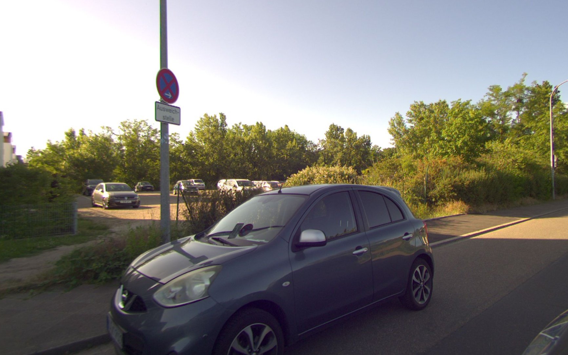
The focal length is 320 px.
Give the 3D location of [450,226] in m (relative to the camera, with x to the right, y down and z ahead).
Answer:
(5.34, 1.50, 10.35)

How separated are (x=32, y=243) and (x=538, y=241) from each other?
1223 centimetres

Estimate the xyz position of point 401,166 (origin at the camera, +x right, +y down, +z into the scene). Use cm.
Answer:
(999, -89, 2754)

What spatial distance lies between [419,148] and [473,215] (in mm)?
26057

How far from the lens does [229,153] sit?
78354mm

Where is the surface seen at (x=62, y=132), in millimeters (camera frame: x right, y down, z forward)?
(-30551, -5949, 45302)

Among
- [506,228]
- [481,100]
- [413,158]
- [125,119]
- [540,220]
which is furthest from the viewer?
[125,119]

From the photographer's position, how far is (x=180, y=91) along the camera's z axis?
5994 millimetres

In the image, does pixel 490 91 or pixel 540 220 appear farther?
pixel 490 91

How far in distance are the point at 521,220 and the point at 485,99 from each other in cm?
3437

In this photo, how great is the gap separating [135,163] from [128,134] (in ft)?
18.3

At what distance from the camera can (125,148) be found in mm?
65855

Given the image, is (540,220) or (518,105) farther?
(518,105)

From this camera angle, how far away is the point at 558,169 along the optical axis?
28.0 meters

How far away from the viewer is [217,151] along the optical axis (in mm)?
73716

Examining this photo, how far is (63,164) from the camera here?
4171 cm

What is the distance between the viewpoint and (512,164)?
19610mm

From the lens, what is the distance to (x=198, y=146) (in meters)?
71.2

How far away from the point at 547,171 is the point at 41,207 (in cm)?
3088

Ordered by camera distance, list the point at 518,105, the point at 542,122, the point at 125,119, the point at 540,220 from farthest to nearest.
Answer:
1. the point at 125,119
2. the point at 518,105
3. the point at 542,122
4. the point at 540,220

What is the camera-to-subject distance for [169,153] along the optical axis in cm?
7478

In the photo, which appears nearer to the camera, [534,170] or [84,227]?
[84,227]

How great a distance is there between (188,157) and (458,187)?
64.2 meters
